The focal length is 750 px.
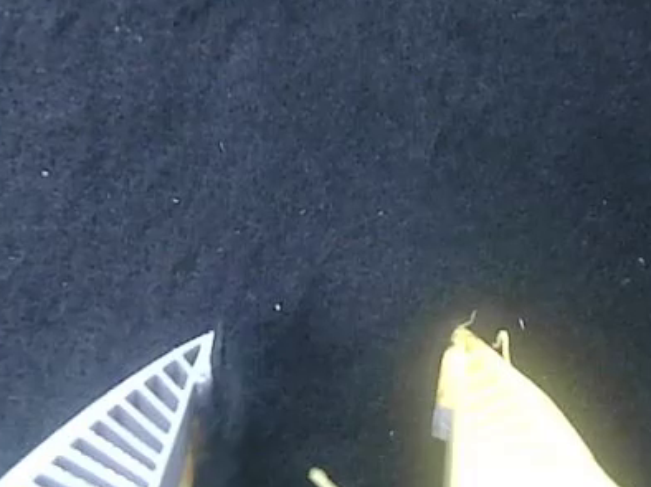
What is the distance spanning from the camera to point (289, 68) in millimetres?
171

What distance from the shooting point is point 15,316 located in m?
0.158

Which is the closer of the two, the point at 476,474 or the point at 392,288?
the point at 476,474

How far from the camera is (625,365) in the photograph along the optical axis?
6.37 inches

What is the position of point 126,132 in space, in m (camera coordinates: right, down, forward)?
(-0.044, -0.025, 0.166)

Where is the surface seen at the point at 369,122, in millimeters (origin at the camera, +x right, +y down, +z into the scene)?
(10, -27, 170)

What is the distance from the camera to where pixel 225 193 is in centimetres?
16.5

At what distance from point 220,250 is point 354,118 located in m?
0.042

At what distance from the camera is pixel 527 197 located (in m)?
0.168

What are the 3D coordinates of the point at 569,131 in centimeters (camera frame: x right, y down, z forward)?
(5.5, -2.5, 17.2)

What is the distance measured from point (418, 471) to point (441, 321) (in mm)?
31

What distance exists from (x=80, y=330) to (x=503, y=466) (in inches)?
3.80

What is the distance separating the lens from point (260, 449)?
15.5 centimetres

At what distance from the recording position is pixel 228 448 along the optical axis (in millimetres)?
154

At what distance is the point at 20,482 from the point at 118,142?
0.281 ft

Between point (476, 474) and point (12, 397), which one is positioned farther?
point (12, 397)

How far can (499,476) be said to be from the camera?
0.095 metres

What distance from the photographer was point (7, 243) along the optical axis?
0.160m

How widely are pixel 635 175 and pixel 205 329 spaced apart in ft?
0.331

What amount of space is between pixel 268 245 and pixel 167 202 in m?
0.024
